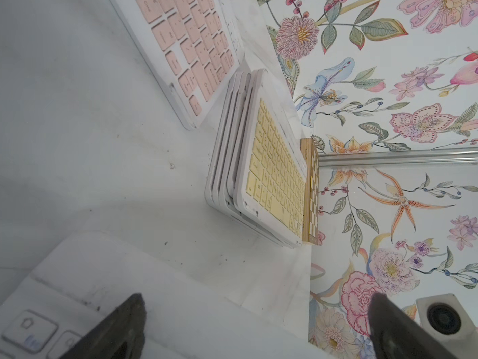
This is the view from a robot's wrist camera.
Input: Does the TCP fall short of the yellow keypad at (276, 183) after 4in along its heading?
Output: yes
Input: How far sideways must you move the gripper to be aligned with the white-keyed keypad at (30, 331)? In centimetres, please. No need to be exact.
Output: Estimate: 8cm left.
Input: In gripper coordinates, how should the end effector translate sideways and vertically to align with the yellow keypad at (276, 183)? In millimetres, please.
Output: You'd move 21mm right and 40mm down.
